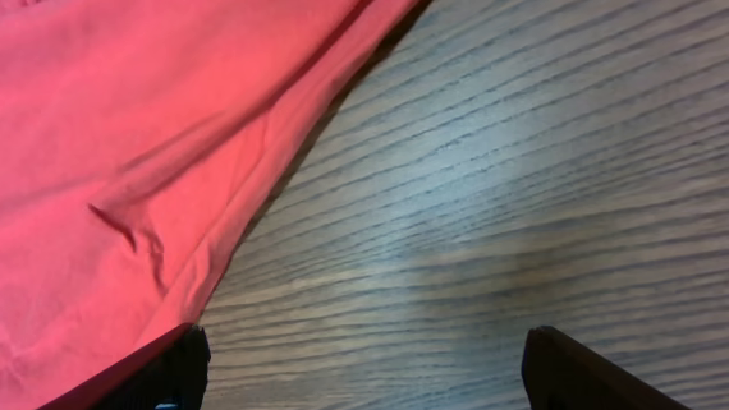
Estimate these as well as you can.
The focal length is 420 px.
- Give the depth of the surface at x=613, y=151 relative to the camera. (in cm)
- Close to 19.6 cm.
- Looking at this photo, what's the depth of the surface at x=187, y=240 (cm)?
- Somewhere near 26.1 cm.
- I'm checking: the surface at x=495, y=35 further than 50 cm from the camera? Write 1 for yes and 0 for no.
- 0
